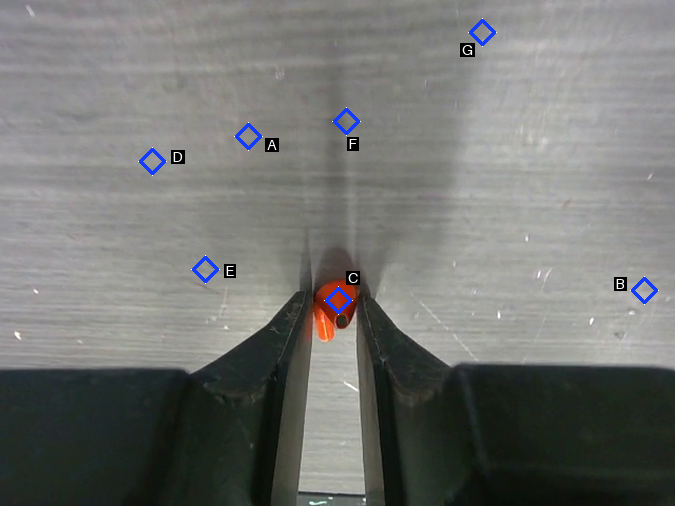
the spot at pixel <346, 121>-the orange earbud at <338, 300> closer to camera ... the spot at pixel <346, 121>
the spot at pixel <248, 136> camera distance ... 111 mm
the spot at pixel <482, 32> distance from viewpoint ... 93 mm
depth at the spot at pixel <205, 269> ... 144 mm
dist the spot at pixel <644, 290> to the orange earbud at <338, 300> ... 106 mm
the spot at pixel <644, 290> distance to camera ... 140 mm
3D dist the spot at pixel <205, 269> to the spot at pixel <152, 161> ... 42 mm
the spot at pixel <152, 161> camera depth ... 118 mm
